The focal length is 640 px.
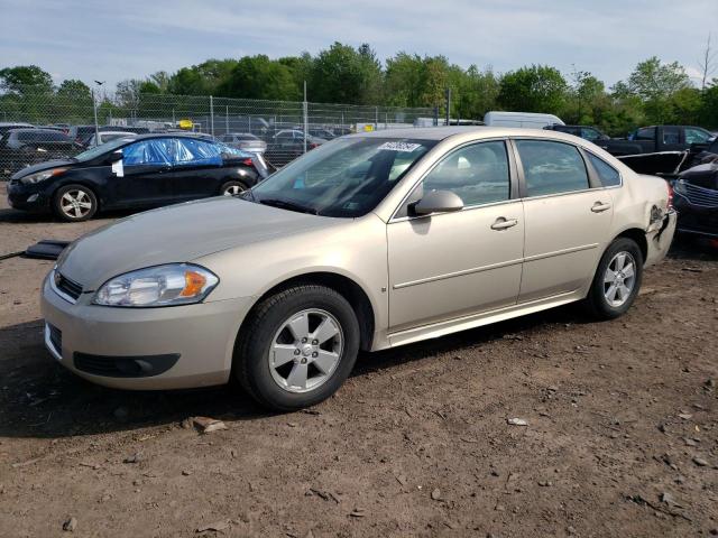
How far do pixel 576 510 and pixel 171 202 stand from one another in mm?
9354

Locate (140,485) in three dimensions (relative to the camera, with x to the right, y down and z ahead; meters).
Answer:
(-0.98, 0.98, 2.86)

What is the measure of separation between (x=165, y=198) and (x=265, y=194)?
22.4 feet

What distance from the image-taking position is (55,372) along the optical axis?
401 cm

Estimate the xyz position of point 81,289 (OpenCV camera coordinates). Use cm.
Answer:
(-145, 11, 333)

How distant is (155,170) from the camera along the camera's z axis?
1061 centimetres

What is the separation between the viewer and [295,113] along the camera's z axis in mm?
18703

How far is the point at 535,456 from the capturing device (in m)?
3.14

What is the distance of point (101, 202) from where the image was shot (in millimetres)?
10445

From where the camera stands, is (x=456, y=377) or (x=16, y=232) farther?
(x=16, y=232)

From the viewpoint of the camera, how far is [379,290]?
3.72 meters

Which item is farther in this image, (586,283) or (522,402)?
(586,283)

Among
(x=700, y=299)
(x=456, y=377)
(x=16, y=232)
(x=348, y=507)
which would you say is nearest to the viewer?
(x=348, y=507)

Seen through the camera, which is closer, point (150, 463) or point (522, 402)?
point (150, 463)

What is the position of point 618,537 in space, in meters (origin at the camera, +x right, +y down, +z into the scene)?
(1.05, 1.08, 2.56)

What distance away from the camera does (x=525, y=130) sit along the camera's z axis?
471 centimetres

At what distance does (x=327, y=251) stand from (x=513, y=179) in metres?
1.61

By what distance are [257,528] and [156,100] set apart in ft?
54.7

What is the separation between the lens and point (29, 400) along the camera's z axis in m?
3.64

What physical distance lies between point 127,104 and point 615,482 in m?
17.5

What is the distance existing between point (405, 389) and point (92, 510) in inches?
74.4

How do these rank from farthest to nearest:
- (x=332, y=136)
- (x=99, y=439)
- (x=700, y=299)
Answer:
1. (x=332, y=136)
2. (x=700, y=299)
3. (x=99, y=439)

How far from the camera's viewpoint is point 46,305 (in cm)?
354
